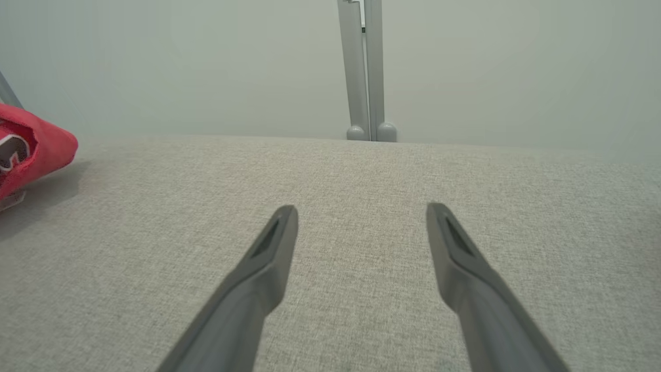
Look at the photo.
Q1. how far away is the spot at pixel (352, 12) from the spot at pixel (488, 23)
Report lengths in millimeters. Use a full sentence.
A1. Going straight from the spot at pixel (488, 23) to the spot at pixel (352, 12) covers 228 mm.

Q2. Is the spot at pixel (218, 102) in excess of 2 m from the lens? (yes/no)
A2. No

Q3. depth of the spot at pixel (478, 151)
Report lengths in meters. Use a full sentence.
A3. From the lens, the spot at pixel (478, 151) is about 0.321 m away.

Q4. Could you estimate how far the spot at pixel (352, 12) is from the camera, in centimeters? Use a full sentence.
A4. The spot at pixel (352, 12) appears at a camera distance of 56.4 cm.

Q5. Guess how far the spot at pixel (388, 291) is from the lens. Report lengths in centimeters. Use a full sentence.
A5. In camera coordinates, the spot at pixel (388, 291) has a depth of 18.2 cm.

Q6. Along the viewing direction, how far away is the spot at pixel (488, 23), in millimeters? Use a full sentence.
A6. From the viewpoint of this photo, the spot at pixel (488, 23) is 515 mm away.

